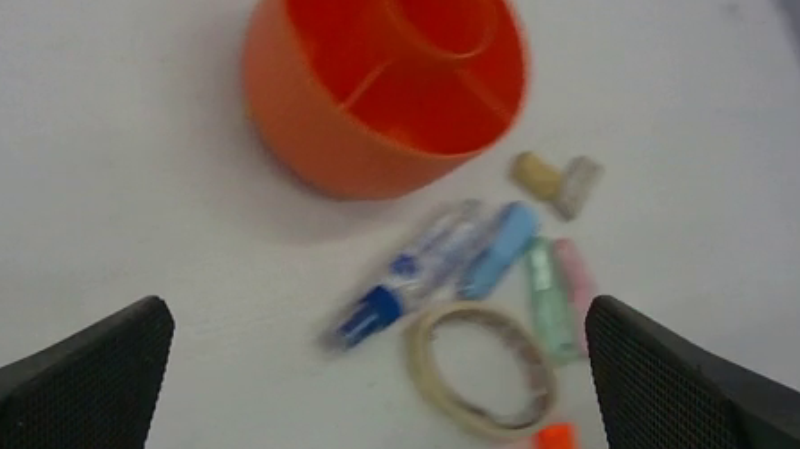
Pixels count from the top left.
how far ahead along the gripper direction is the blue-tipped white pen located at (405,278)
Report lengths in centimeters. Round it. about 17 centimeters
